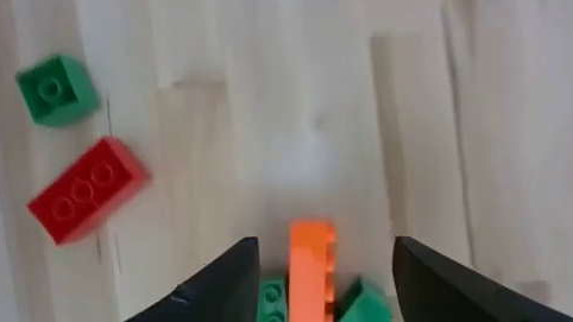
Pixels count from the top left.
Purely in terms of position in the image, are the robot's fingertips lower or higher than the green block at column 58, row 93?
lower

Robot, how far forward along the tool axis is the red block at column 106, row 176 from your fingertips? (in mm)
114 millimeters

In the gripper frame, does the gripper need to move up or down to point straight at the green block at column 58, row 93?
up

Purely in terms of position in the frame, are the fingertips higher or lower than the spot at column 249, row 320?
higher

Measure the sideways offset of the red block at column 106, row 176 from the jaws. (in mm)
left 121 millimeters

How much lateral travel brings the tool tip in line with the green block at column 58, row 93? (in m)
left 0.149 meters

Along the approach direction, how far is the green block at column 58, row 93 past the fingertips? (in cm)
13.1 centimeters

